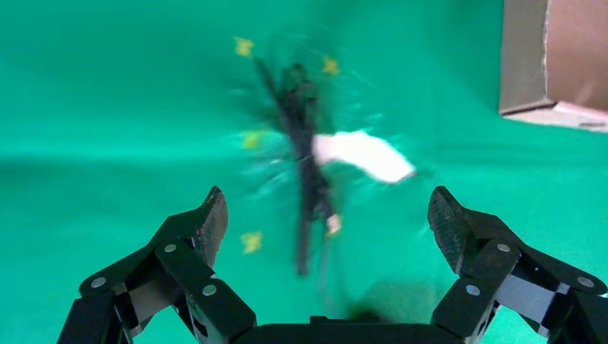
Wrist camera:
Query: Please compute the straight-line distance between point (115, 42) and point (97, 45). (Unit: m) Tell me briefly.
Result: Estimated: 0.011 m.
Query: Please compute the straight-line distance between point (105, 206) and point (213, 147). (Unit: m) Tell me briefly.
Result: Estimated: 0.079 m.
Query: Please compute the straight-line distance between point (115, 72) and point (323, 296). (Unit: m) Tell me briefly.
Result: Estimated: 0.216 m.
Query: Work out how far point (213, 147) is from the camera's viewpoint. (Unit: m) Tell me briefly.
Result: Close to 0.222 m.
